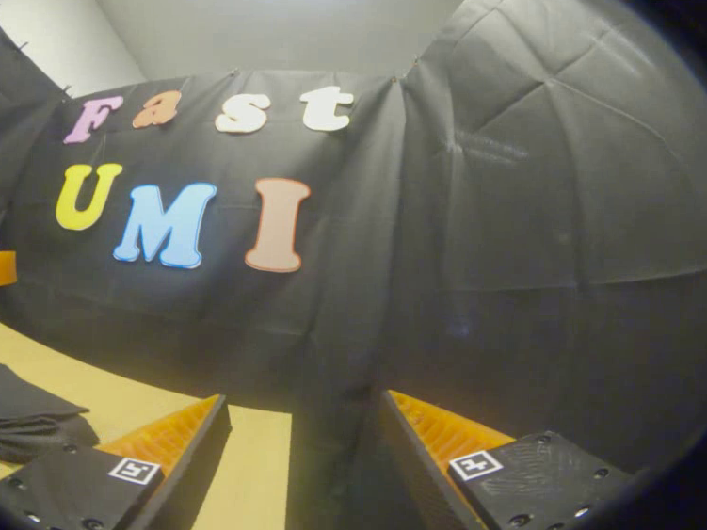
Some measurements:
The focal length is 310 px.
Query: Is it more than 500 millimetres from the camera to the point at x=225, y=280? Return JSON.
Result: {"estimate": true}
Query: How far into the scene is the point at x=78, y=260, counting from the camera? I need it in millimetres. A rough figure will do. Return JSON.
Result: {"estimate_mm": 796}
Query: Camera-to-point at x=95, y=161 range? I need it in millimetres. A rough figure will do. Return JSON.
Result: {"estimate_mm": 888}
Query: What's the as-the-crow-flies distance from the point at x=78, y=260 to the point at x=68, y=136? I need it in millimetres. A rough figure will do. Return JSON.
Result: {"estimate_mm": 824}
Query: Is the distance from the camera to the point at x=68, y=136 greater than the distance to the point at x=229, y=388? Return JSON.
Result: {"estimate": true}
